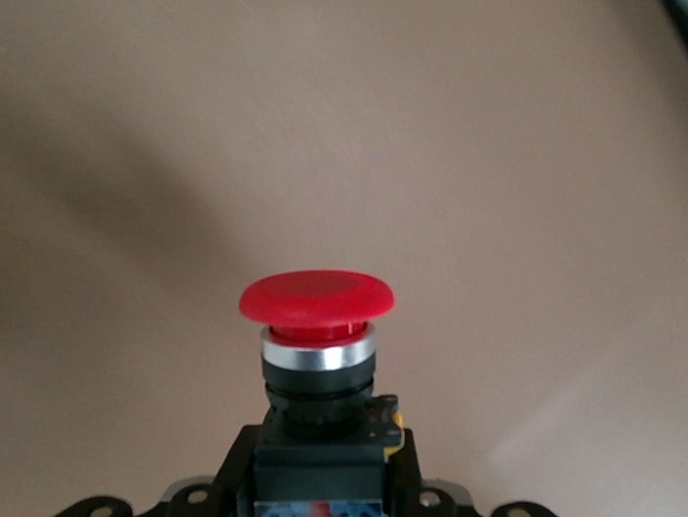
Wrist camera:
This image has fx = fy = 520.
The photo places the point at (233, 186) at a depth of 16 inches.
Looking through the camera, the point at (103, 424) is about 17 inches away.
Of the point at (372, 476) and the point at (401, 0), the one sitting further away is the point at (401, 0).
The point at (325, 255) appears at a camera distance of 17 inches.
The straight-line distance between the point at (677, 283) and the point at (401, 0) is 15 inches.
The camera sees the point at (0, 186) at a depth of 15 inches.
